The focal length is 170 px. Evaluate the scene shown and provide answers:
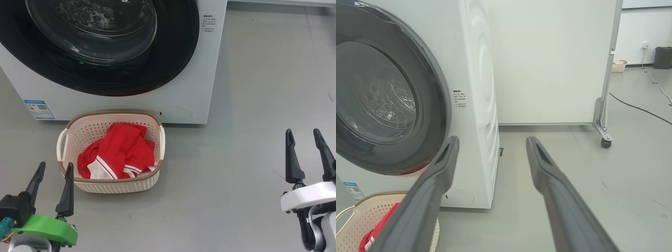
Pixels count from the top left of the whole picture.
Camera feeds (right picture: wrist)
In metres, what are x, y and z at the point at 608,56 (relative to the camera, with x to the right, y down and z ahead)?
(0.546, -0.362, 0.975)

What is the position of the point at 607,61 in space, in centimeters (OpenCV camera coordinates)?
(54.7, -34.1, 98.9)

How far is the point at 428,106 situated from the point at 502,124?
0.790 meters

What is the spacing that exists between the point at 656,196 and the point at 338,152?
1135 mm

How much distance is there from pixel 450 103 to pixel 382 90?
225 millimetres

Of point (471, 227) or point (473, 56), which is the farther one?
point (471, 227)

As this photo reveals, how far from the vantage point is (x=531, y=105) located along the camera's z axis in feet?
3.674

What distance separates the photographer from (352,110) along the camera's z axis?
19.54 inches

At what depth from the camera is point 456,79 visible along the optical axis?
42.7 cm

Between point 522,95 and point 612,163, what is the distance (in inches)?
23.42

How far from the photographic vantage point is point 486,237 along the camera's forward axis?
0.525 m

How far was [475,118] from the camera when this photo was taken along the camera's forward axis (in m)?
0.467

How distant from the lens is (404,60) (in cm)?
38.4

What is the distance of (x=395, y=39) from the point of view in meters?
0.365

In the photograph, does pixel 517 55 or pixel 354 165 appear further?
pixel 517 55

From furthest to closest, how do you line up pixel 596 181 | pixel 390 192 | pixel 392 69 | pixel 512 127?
1. pixel 512 127
2. pixel 596 181
3. pixel 390 192
4. pixel 392 69

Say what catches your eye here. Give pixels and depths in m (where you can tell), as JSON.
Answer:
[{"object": "wheeled white partition", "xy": [603, 140], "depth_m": 0.963}, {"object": "cable", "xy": [657, 116]}]

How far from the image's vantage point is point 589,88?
1.052 meters
